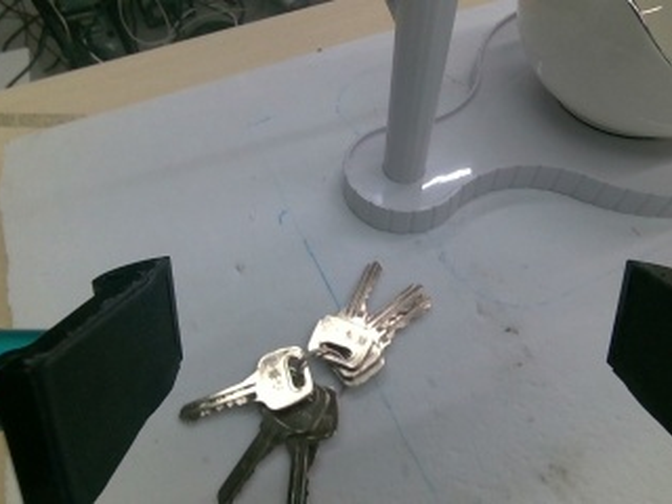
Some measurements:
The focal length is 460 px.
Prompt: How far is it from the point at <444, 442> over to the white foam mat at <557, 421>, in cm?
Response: approx 4.3 cm

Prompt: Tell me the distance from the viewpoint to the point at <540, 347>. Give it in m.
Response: Maybe 0.181 m.

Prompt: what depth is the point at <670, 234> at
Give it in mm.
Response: It's 208 mm away.

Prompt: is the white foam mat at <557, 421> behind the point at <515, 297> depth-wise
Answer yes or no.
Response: No.

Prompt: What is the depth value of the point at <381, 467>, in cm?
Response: The point at <381, 467> sits about 16.0 cm away.

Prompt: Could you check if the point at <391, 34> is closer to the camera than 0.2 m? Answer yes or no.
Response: No.

